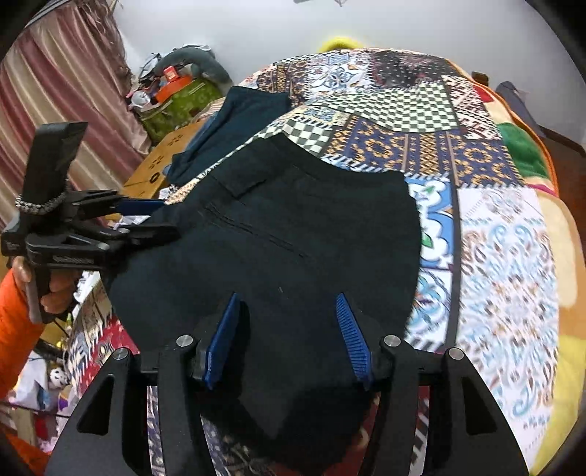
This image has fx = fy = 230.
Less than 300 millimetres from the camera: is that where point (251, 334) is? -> yes
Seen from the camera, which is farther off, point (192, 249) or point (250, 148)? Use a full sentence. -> Comparing point (250, 148) and point (192, 249), the more distant object is point (250, 148).
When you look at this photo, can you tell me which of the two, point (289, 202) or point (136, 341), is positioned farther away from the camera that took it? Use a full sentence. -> Depth comparison of point (289, 202) and point (136, 341): the farther is point (289, 202).
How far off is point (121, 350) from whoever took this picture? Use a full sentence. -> Along the camera's viewing axis, point (121, 350) is 61 millimetres out.
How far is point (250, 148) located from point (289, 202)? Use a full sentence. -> The distance separating point (250, 148) and point (289, 202) is roughly 86 millimetres.
